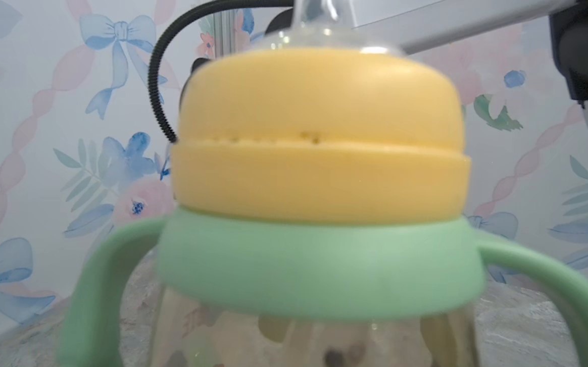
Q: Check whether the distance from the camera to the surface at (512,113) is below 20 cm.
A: Nope.
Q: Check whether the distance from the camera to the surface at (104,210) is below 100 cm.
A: Yep.
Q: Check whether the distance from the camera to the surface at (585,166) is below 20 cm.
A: Nope.
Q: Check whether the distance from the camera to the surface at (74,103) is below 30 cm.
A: Nope.
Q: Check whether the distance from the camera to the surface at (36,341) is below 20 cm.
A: Nope.
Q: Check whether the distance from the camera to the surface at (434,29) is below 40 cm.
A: Yep.
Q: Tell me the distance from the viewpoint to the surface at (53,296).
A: 56.2 cm.
